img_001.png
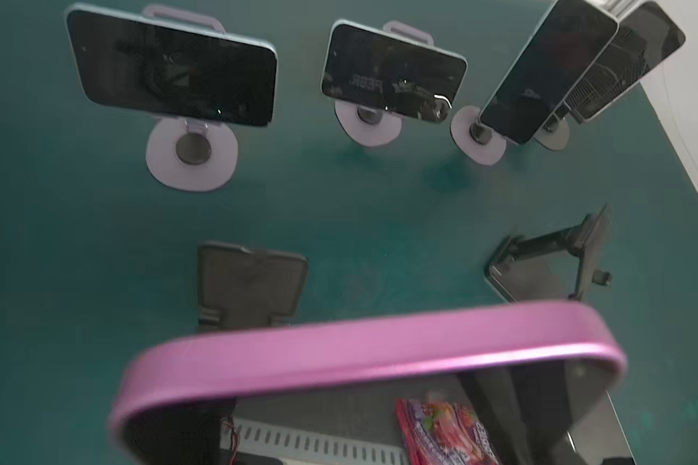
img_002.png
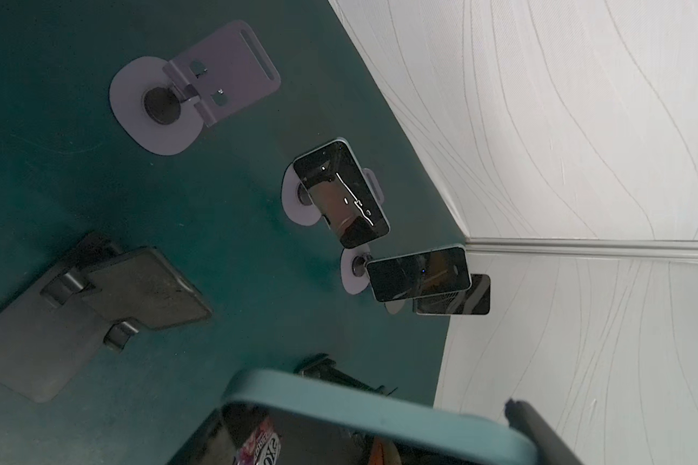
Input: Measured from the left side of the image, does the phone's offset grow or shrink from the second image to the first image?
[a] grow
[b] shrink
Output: b
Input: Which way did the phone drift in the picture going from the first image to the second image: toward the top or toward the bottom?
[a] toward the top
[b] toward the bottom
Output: b
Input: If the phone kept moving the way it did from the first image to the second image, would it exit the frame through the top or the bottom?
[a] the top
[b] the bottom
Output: b
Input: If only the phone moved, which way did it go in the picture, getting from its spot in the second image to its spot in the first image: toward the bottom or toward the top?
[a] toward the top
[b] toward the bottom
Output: a
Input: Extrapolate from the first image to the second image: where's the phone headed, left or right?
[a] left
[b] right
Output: b
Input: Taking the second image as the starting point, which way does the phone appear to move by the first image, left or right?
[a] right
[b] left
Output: b
